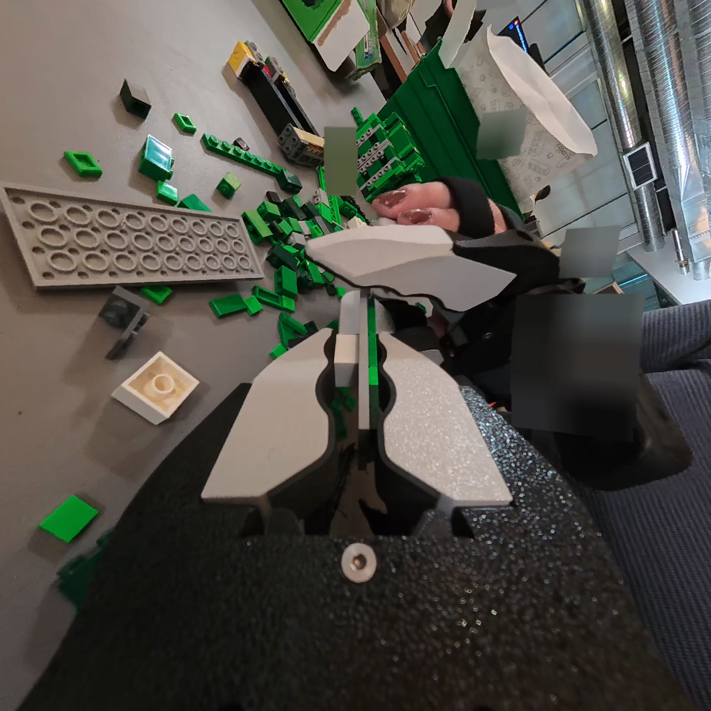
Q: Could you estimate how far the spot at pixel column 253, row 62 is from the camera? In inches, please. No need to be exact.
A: 8 inches
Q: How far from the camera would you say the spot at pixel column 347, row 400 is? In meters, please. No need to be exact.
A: 0.18 meters
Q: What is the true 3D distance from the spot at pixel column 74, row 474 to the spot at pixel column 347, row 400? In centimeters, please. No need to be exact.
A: 12 centimeters
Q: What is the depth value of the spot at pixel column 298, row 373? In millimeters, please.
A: 99 millimeters
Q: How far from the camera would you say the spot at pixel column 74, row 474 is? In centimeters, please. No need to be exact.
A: 8 centimeters
